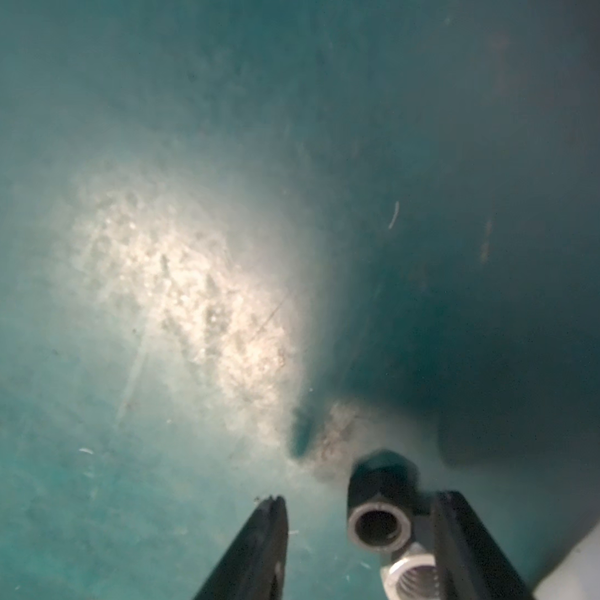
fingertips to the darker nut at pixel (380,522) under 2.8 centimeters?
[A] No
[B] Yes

B

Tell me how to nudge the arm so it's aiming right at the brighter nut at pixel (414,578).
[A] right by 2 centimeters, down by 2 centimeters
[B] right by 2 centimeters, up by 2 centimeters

A

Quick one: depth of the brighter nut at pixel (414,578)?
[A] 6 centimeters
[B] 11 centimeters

B

